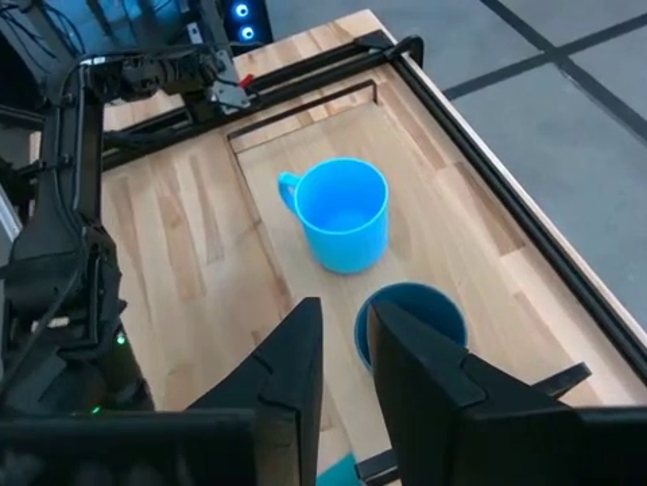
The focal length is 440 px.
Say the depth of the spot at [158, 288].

25.9 inches

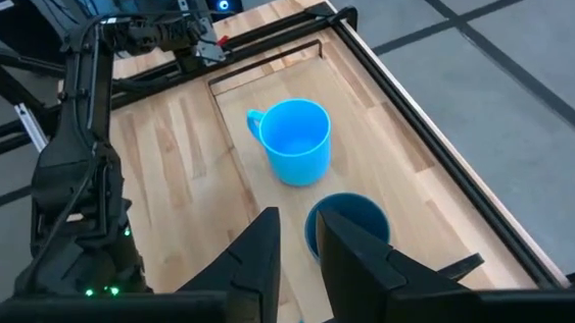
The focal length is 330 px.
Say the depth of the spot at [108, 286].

12.1 inches

